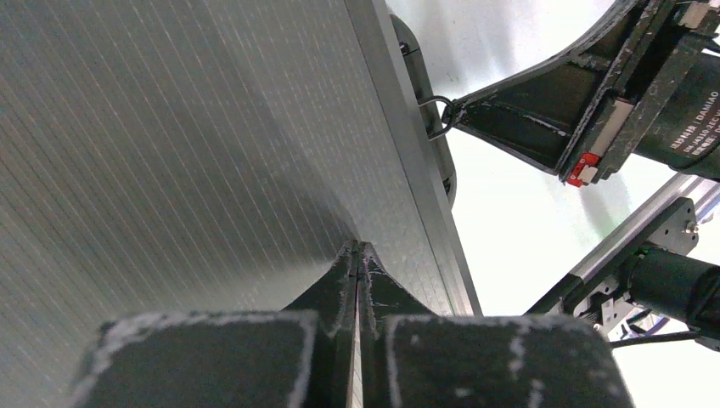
**Work out how much farther the point at 590,252 lies from the camera than the point at 146,288 does. Answer in metres. No need to be exact. Digits only.**
0.25

**Which is farther out, the point at 621,37 or the point at 246,359?**
point at 621,37

**Judge whether the point at 507,205 lies more than 0.2 metres away from the camera.**
Yes.

**Please tell me the depth of the point at 373,257 as seen from the camera. Answer in metres. No need to be exact. Digits only.**
0.12

